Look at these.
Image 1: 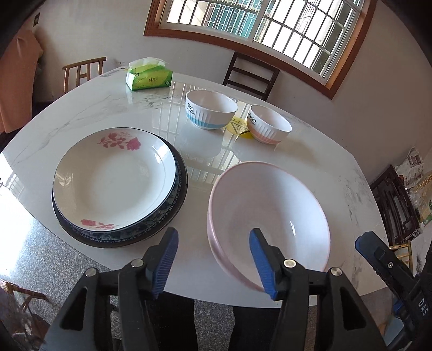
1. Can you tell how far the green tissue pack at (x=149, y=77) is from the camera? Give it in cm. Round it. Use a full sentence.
Looking through the camera, the green tissue pack at (x=149, y=77) is about 37 cm away.
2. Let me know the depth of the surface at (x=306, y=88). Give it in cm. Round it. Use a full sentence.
The surface at (x=306, y=88) appears at a camera distance of 92 cm.
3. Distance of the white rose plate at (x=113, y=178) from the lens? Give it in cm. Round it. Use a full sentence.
The camera sees the white rose plate at (x=113, y=178) at a depth of 19 cm.
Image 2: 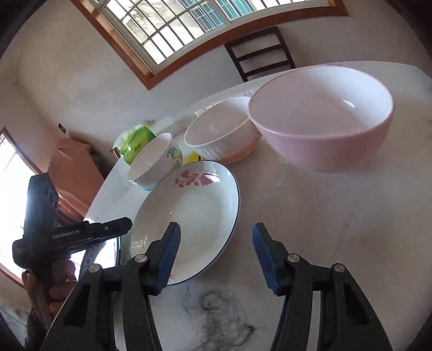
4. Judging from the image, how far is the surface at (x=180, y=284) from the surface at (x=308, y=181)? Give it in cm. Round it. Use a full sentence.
As the crow flies, the surface at (x=180, y=284) to the surface at (x=308, y=181) is 18 cm.
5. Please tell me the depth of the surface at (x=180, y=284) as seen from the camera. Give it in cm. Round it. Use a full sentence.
Relative to the camera, the surface at (x=180, y=284) sits at a depth of 15 cm.
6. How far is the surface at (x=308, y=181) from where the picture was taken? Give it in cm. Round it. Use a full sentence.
From the lens, the surface at (x=308, y=181) is about 15 cm away.
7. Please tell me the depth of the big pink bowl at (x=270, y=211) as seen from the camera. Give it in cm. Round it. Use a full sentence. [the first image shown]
As far as I can tell, the big pink bowl at (x=270, y=211) is 20 cm from the camera.
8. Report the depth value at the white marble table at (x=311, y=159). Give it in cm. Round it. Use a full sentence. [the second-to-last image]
The range from the camera to the white marble table at (x=311, y=159) is 41 cm.
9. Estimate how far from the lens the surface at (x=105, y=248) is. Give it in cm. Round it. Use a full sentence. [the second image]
Relative to the camera, the surface at (x=105, y=248) sits at a depth of 25 cm.
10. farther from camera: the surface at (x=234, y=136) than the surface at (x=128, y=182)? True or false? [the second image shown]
false
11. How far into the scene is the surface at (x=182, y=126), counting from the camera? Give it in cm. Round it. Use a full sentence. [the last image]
The depth of the surface at (x=182, y=126) is 45 cm.
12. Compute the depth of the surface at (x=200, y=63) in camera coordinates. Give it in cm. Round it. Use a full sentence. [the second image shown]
The surface at (x=200, y=63) appears at a camera distance of 84 cm.
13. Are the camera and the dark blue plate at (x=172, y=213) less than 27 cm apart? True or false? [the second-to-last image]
true
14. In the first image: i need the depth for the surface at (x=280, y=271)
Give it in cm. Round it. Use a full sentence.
The range from the camera to the surface at (x=280, y=271) is 7 cm.
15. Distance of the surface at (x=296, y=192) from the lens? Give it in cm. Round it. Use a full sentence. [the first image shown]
The surface at (x=296, y=192) lies at roughly 19 cm from the camera.
